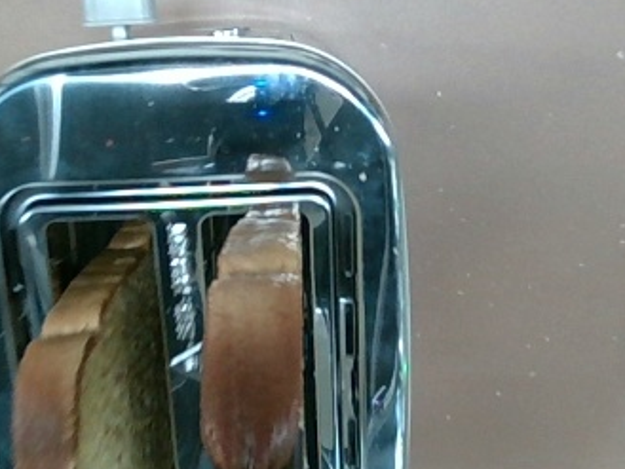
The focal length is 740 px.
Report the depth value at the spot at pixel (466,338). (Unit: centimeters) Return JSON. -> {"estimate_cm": 46.2}
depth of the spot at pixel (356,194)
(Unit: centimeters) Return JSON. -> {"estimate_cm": 24.2}
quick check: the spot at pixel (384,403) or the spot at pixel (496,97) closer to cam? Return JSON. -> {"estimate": "spot at pixel (384,403)"}
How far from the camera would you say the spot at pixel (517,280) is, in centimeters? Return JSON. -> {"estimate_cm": 45.2}
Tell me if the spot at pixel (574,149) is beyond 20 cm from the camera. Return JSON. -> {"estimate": true}
